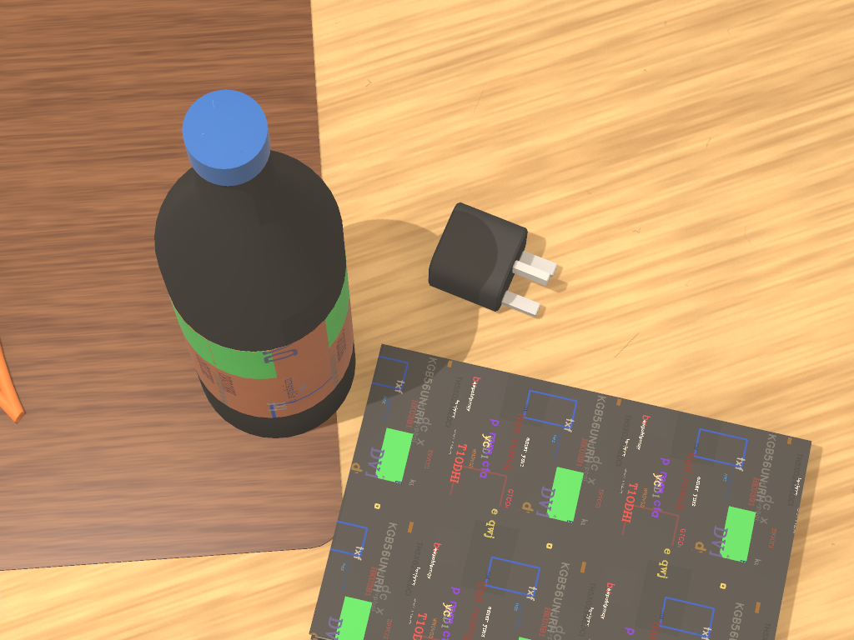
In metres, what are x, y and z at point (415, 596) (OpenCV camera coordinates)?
(-0.005, 0.127, 1.008)

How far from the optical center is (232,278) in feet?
2.773

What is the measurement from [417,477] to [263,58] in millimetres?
234

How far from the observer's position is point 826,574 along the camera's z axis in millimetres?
1029

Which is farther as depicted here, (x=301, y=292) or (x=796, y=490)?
(x=796, y=490)

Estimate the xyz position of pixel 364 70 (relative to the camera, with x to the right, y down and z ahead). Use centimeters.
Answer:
(-3.1, -12.6, 110.2)

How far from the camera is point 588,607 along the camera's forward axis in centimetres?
100.6

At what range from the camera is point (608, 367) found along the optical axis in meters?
1.058

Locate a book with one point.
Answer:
(554, 515)

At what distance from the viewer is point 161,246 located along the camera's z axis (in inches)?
34.20

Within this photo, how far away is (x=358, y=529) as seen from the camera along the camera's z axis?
1.016 m

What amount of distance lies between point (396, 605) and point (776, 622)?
0.574 ft

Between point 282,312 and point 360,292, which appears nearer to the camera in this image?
point 282,312

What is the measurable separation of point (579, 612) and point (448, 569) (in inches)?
2.50

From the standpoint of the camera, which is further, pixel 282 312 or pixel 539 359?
pixel 539 359

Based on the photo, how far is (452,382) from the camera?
3.403 ft

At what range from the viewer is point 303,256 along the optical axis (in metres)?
0.852

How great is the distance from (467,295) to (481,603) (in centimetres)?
15.0
